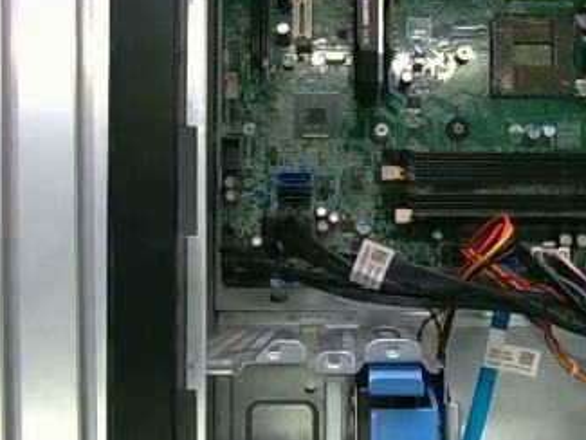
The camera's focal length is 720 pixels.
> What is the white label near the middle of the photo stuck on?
the black cables
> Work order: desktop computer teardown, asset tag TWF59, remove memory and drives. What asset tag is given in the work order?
TWF59
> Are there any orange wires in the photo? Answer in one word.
Yes
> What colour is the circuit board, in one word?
Green
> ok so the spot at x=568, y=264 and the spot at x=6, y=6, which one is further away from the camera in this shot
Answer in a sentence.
The spot at x=6, y=6, it's more distant.
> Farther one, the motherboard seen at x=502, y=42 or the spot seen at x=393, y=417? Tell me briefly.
Looks like the motherboard.
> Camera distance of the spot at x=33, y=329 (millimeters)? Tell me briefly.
Around 384 millimeters.
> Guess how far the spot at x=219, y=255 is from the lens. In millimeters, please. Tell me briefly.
Maybe 354 millimeters.
